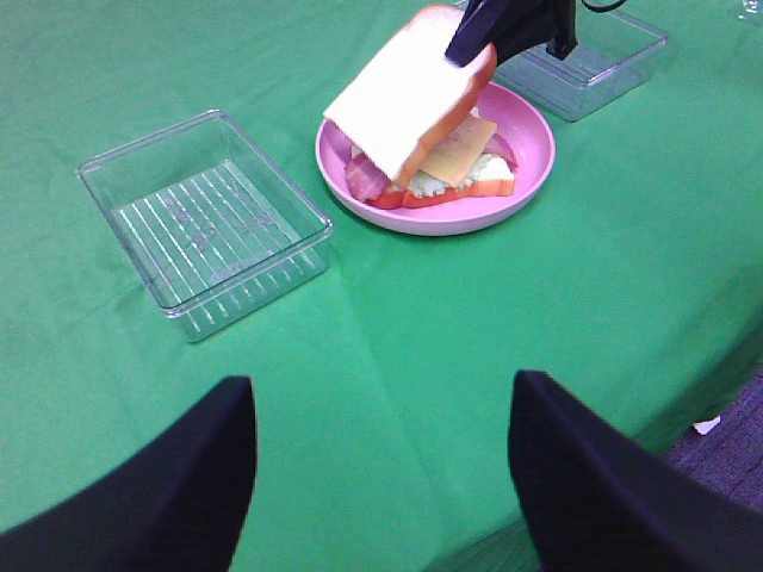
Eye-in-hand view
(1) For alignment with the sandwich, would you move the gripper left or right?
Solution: Right.
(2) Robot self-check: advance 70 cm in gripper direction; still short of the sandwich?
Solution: No.
